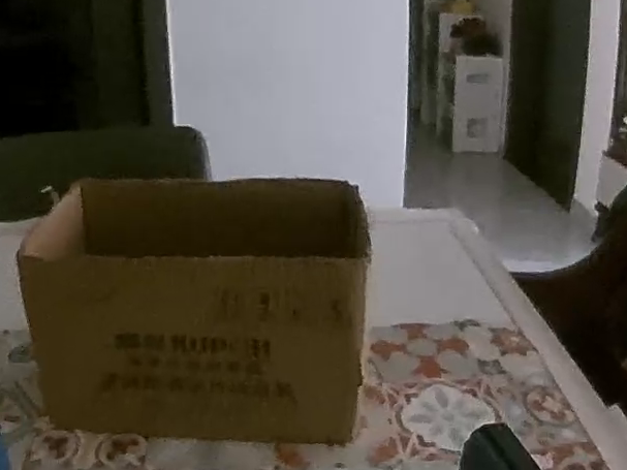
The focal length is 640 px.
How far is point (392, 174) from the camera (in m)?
1.63
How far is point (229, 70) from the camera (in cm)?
151.9
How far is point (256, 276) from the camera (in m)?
0.38
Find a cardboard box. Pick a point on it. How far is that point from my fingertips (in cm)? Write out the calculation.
Where the fingertips would meet: pixel (240, 423), depth ≈ 12.9 cm
Cardboard box: pixel (187, 308), depth ≈ 39.9 cm
Ahead = object depth - fingertip depth = 39.9 - 12.9 = 27.0 cm
Right of the fingertips ≈ -3.1 cm
Down from the fingertips ≈ 0.2 cm
Total distance = √(ahead² + right² + down²) = √(27.0² + (-3.1)² + 0.2²) = 27.2 cm
